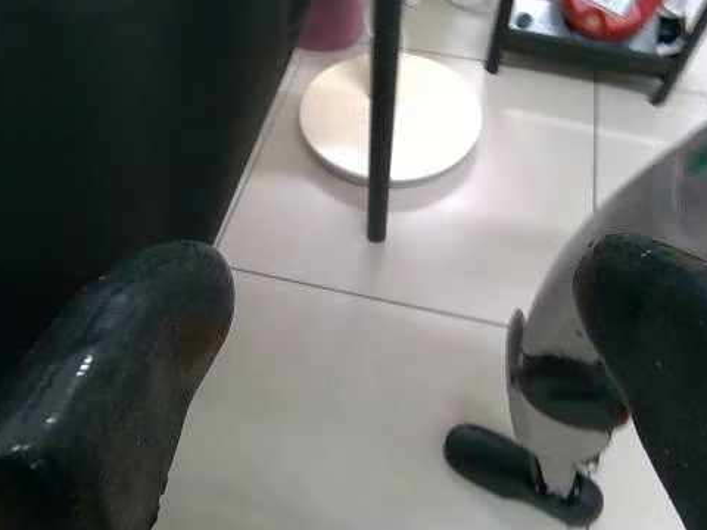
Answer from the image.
1. what depth is pixel (528, 31) at
Use centimetres. Just the number.
104.9
2. which is nearer, pixel (501, 145) or pixel (174, 277)
pixel (174, 277)
3. pixel (181, 304) further than 5 centimetres from cam
yes
4. So how far away from us is pixel (404, 314) in this picture in centimetres? Just the number.
87.5
5. Could you figure out which of pixel (545, 412) and pixel (190, 334) is farther away?
pixel (545, 412)
6. For the log: distance between pixel (545, 412) and pixel (174, 277) in centimetres? Just the number.
41.6
7. what is distance between pixel (501, 145) and pixel (404, 314)
Use centimetres. Just the number.
36.9
